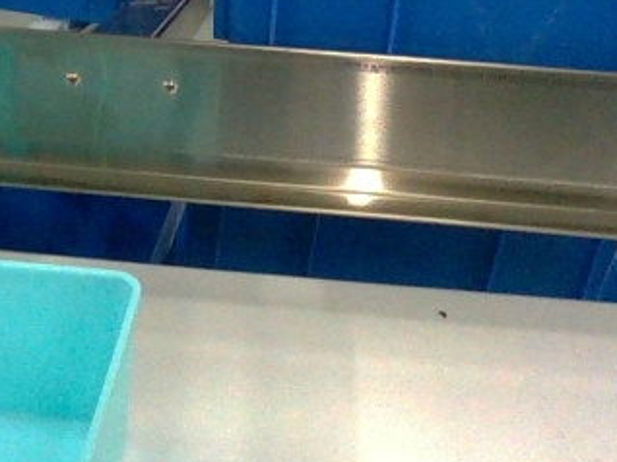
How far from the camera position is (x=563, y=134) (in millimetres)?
457

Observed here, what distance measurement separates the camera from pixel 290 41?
452mm

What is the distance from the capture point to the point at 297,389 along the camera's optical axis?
0.470 metres

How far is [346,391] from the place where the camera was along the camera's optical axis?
473mm

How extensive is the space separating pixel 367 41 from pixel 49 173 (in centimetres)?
20.3

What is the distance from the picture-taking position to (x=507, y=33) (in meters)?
0.447

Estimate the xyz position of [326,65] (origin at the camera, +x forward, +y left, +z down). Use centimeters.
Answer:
(43.5, -1.0, -9.2)

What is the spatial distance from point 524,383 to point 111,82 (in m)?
0.300

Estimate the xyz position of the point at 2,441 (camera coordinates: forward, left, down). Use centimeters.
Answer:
(40.8, 15.8, 10.9)

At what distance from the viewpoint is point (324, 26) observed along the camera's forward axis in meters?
0.447

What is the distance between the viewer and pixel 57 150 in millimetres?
461

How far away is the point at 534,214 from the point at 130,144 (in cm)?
23.8

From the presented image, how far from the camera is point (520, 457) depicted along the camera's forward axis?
44.9 centimetres

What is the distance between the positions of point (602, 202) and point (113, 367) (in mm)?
301

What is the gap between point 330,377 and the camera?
0.480 metres

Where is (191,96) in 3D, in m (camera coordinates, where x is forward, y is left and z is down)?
(0.441, 0.066, -0.077)

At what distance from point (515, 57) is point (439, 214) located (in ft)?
0.326
